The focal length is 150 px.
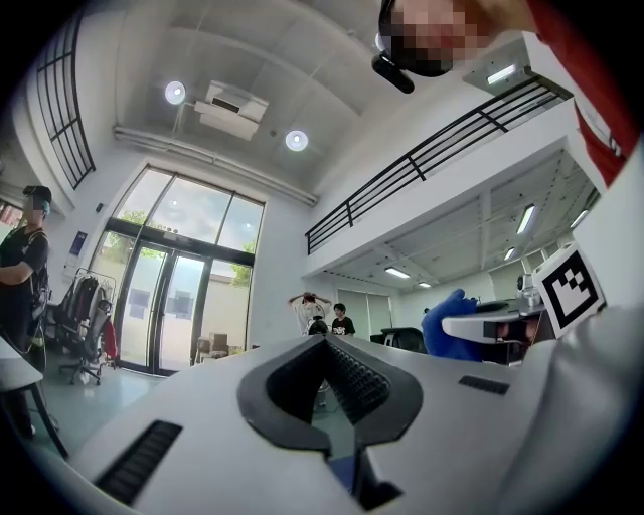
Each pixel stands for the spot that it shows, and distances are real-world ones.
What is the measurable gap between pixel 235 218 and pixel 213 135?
98.33 inches

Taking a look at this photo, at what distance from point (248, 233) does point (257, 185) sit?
4.560 ft

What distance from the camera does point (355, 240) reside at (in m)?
2.579

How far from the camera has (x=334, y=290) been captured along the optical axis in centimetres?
420.4

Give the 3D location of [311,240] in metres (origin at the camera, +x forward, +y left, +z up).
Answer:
(4.023, 0.315, 0.470)

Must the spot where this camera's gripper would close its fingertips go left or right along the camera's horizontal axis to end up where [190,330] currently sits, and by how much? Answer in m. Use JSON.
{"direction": "left", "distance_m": 2.436}

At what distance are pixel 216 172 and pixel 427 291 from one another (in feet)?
26.208

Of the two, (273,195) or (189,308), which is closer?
(189,308)

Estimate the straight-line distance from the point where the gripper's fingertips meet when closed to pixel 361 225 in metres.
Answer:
2.602

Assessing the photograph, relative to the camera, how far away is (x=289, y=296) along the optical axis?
3.329 meters

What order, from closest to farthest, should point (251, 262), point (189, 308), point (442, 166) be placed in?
1. point (442, 166)
2. point (189, 308)
3. point (251, 262)

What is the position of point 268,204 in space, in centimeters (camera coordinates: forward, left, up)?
(374.6, 144.6, 141.8)

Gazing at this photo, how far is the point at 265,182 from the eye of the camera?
3593 millimetres

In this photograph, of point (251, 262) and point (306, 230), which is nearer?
point (251, 262)

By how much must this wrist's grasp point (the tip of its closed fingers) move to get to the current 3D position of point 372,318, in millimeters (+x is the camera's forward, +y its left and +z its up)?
(4877, -1727, -2049)

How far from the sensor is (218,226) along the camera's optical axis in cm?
305.2

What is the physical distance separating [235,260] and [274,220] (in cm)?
135.8

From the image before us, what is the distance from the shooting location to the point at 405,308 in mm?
5824

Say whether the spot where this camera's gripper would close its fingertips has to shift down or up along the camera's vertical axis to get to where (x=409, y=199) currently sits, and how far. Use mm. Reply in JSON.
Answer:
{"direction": "up", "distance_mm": 898}

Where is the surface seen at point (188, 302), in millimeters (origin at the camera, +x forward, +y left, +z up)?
(2256, 2531, -826)

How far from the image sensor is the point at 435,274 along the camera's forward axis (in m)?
4.415

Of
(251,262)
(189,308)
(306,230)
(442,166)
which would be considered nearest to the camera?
(442,166)

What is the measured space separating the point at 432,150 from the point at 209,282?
468.8 centimetres

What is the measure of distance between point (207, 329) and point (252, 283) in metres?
1.261

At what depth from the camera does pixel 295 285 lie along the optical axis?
3.509m

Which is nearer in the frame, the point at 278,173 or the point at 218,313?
the point at 218,313

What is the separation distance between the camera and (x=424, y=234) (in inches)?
100.25
